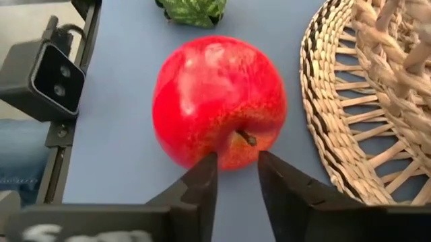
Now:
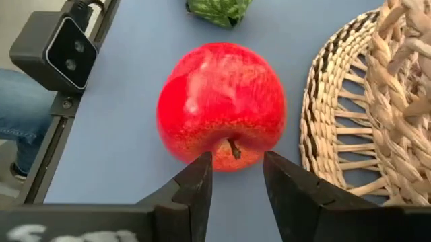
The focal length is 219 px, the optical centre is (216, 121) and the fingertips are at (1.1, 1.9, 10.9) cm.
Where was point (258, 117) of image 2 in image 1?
[261, 96]
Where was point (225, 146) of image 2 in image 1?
[236, 138]
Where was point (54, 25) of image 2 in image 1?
[35, 53]
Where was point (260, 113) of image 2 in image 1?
[262, 91]
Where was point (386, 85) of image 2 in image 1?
[379, 43]
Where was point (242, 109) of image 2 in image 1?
[241, 94]
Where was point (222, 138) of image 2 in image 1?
[231, 131]
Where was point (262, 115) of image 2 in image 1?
[264, 92]
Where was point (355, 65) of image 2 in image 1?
[343, 38]
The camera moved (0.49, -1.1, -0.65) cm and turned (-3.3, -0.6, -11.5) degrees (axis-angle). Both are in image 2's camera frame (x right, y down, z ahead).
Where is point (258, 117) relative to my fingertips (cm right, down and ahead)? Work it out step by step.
In image 1: (261, 96)
Lens distortion: small
Corrected for the turn = (261, 96) rotated by (3.3, 0.6, 11.5) degrees = (269, 93)
Shift in y = 93 - 117 = -24 px
Pixels from centre = 93 - 121 = -28 px
Depth = (focal length * move down - pixels from centre * move ahead) / shift = (219 * (-1.1) - (-28) * (-0.65)) / (-24) = (-240.9 - 18.2) / (-24) = -259.1 / (-24) = 10.8 cm
Right of the camera = (x - centre x) * depth / focal length = (258 - 216) * 10.8 / 219 = 2.1 cm
Down from the camera = (y - centre y) * depth / focal length = (117 - 121) * 10.8 / 219 = -0.2 cm
Offset = (right, down, depth) - fingertips = (2.1, -0.2, 10.8) - (1.1, 1.9, 10.9) = (1.0, -2.1, -0.1) cm
Between the fingers? no
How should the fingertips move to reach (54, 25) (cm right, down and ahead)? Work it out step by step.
In image 1: (35, 53)
Lens distortion: small
Corrected for the turn = (35, 53) rotated by (3.3, 0.6, 11.5) degrees = (53, 4)
Shift in y = 4 - 25 = -21 px
Pixels from centre = 4 - 121 = -117 px
Depth = (focal length * move down - pixels from centre * move ahead) / shift = (219 * (-1.1) - (-117) * (-0.65)) / (-21) = (-240.9 - 76.05) / (-21) = -316.95 / (-21) = 15.1 cm
Right of the camera ~ -11.4 cm
Down from the camera ~ -6.7 cm
Offset = (right, down, depth) - fingertips = (-11.4, -6.7, 15.1) - (1.1, 1.9, 10.9) = (-12.5, -8.6, 4.2) cm
Between the fingers? no
